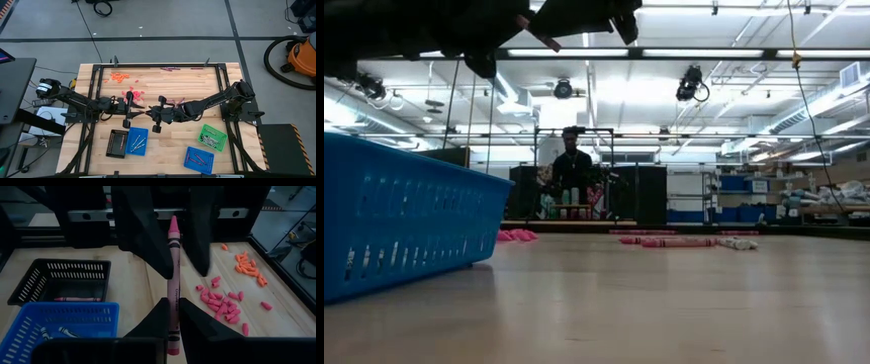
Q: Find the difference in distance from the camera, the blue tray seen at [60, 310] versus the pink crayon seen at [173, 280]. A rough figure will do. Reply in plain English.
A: 0.17 metres.
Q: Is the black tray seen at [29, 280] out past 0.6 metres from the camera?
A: No
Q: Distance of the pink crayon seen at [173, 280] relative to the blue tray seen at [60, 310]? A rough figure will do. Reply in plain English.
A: Around 0.26 metres, point to point.
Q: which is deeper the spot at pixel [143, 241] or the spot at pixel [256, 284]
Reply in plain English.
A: The spot at pixel [256, 284], I'd say.
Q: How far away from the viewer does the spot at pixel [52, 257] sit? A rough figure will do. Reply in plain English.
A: I'd estimate 0.41 metres.
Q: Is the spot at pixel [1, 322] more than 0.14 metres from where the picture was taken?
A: Yes
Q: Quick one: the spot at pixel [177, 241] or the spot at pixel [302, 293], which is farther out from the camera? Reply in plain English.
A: The farther one is the spot at pixel [302, 293].
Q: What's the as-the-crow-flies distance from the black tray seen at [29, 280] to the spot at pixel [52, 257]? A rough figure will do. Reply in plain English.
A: Looks like 0.13 metres.
